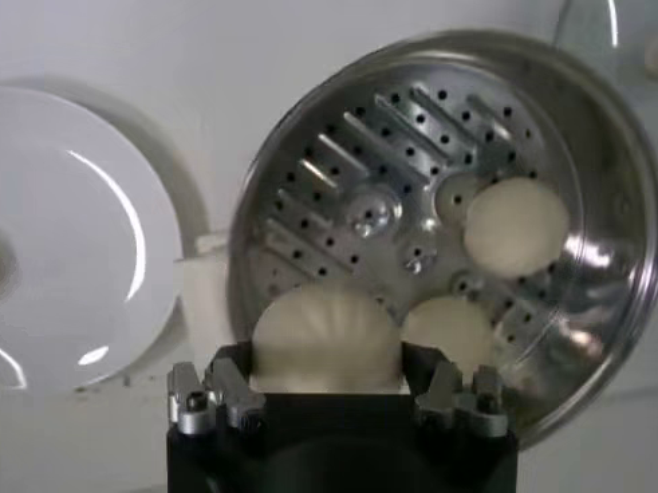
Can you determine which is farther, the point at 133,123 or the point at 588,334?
the point at 133,123

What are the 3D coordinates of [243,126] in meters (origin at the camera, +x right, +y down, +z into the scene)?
(-0.089, -0.123, 0.446)

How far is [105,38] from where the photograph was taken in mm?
409

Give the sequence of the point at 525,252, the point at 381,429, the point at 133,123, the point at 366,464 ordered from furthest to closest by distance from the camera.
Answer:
the point at 133,123 → the point at 525,252 → the point at 381,429 → the point at 366,464

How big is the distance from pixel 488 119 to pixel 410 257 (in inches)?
4.70

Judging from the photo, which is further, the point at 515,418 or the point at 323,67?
the point at 323,67

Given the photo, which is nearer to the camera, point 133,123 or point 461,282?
point 461,282

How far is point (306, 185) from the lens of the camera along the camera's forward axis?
0.333m

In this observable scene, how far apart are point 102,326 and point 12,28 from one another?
1.006 ft

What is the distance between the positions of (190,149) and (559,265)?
357 mm

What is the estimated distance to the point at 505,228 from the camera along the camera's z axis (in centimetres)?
32.0

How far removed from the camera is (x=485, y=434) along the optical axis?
0.492 feet

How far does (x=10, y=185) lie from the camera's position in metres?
0.426

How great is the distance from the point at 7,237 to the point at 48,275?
56 millimetres

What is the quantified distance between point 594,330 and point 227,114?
0.376 metres

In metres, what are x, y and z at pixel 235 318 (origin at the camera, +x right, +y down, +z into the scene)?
(-0.072, 0.055, 0.331)

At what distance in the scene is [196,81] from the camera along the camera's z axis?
430mm

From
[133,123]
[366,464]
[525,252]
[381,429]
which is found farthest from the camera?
[133,123]

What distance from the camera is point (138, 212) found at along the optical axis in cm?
43.9

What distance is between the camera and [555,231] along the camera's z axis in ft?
1.060

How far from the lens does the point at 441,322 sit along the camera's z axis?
343mm

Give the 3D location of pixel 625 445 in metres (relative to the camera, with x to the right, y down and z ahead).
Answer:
(0.356, 0.240, 0.542)

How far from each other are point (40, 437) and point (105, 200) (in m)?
0.305
